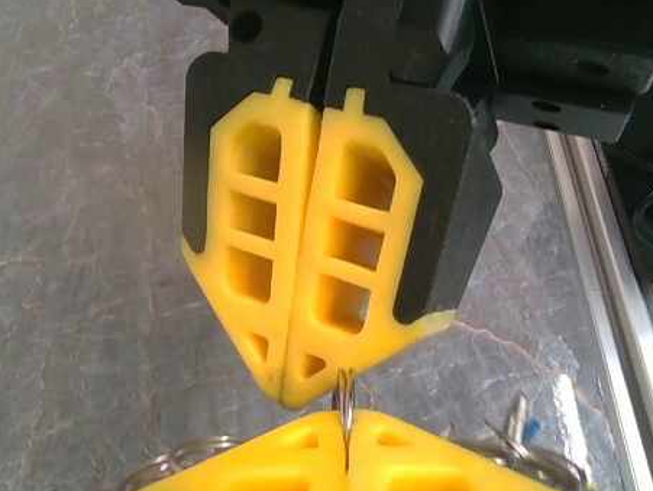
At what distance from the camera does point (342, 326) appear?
10.6 centimetres
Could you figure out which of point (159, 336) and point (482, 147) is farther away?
point (159, 336)
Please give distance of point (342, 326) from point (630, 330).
24.6 centimetres
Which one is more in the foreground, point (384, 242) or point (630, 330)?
point (384, 242)
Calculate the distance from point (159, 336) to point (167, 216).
8.1 centimetres
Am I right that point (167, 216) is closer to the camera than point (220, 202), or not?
no
